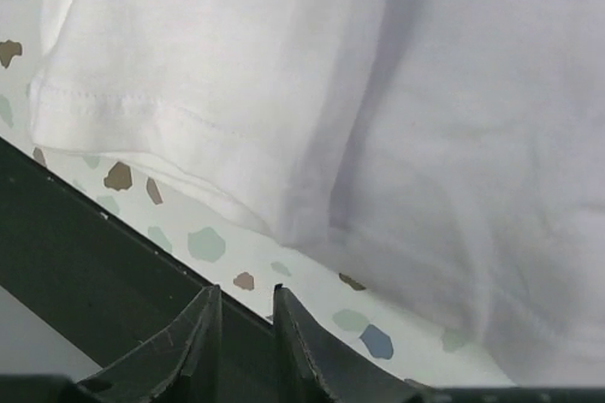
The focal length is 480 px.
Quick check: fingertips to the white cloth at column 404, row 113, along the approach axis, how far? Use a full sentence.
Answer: The white cloth at column 404, row 113 lies ahead of the gripper tips, along the gripper axis, by 30 mm.
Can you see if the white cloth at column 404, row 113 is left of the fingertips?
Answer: No.
